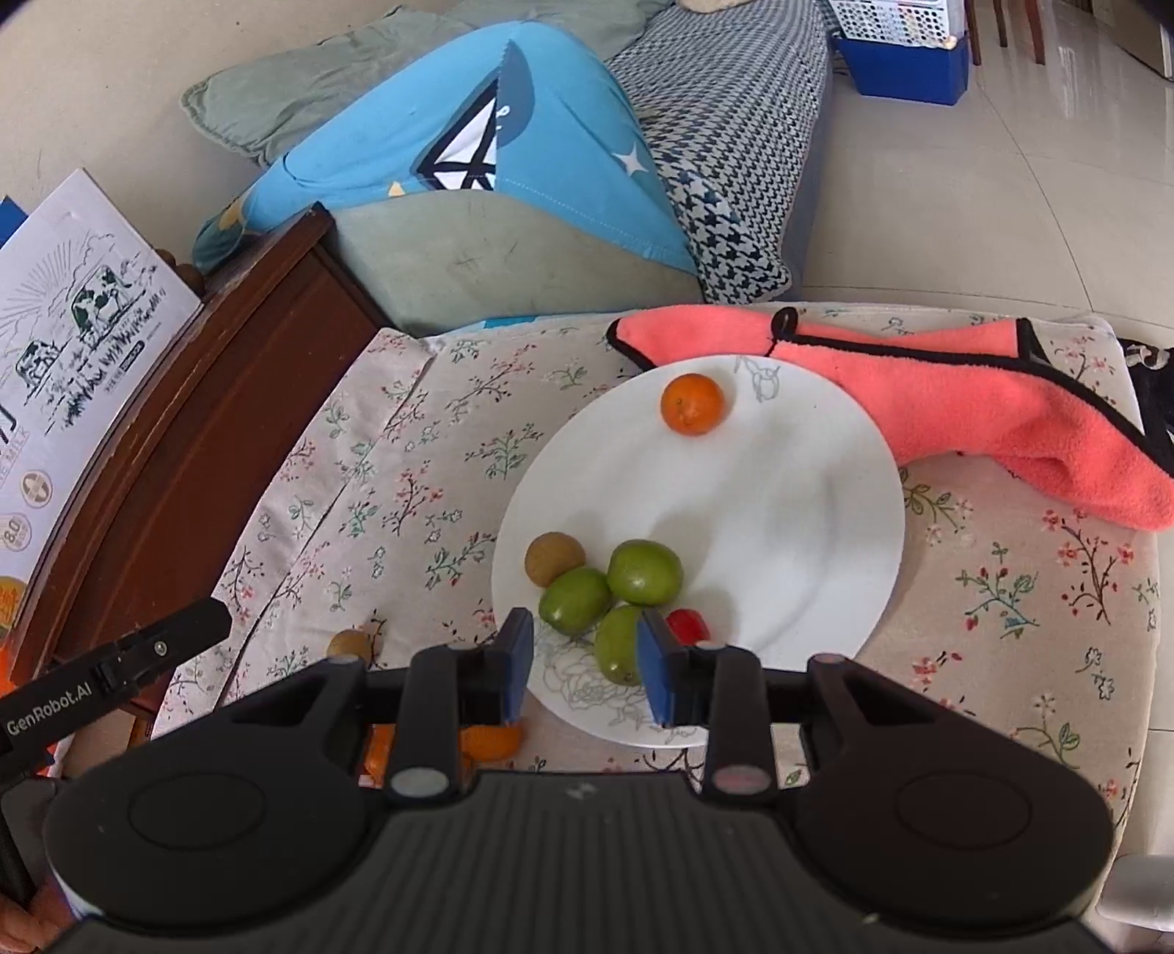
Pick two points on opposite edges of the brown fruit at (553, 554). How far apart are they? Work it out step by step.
Physical span: about 2.9 cm
Opposite edges: (524, 572), (577, 541)
Span in the image = sqrt((577 - 524)^2 + (572 - 541)^2) = 61 px
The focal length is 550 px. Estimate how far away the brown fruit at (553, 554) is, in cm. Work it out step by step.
Depth = focal length * physical span / span in the image = 550 * 2.9 / 61 = 26.1 cm
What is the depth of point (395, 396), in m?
0.465
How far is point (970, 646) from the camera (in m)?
0.173
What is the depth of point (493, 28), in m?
0.256
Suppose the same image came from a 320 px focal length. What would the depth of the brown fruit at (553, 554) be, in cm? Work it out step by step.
Depth = focal length * physical span / span in the image = 320 * 2.9 / 61 = 15.2 cm
